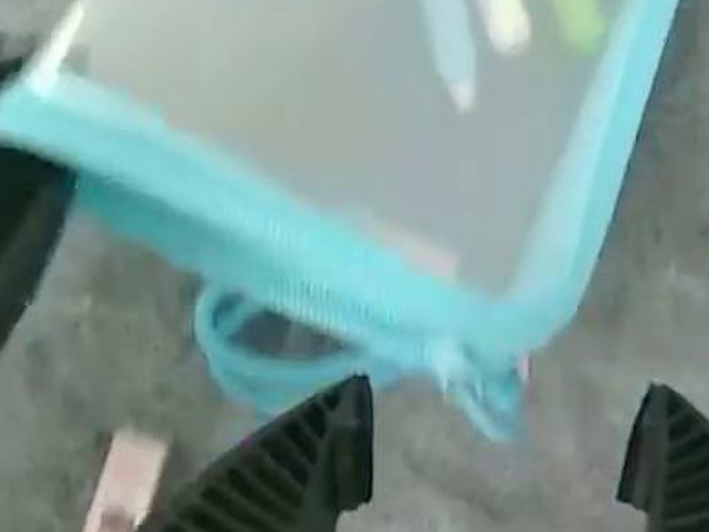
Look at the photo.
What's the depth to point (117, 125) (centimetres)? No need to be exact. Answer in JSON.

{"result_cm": 17}

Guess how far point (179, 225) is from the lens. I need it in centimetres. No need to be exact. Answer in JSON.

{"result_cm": 17}

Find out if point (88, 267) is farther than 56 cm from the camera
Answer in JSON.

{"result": false}

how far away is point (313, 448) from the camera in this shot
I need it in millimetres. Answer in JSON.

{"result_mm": 114}

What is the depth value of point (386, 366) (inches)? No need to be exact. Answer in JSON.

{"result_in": 10}

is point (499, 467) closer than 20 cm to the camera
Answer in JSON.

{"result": false}

